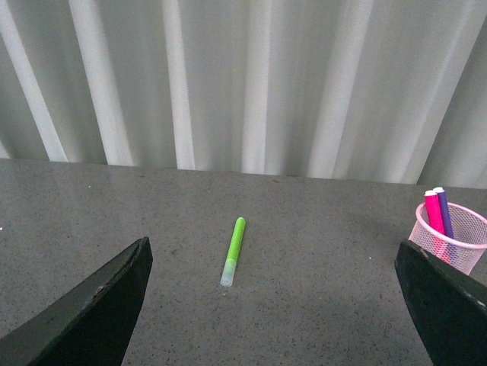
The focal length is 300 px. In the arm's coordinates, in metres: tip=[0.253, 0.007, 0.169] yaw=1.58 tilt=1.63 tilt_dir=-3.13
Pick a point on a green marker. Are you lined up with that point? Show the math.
Green marker: pixel (229, 271)
Where the gripper would land if lowered vertically: below the image
Error right in the image: about -0.022 m
Error up in the image: about 0.238 m
Image right, in the arm's axes = (cos(yaw), sin(yaw)) = (cos(1.58), sin(1.58)) = (-0.009, 1.000)
Image up, in the arm's axes = (-sin(yaw), cos(yaw)) = (-1.000, -0.009)
Move = error right * image right + error up * image up = -0.022 * (-0.009, 1.000) + 0.238 * (-1.000, -0.009) = (-0.238, -0.024) m
New position = tip + move = (0.253, 0.007) + (-0.238, -0.024) = (0.015, -0.017) m
Distance to move = sqrt((-0.238)^2 + (-0.024)^2) = 0.239 m
Lined up (within 0.02 m)? 0.239 >= 0.02, so no
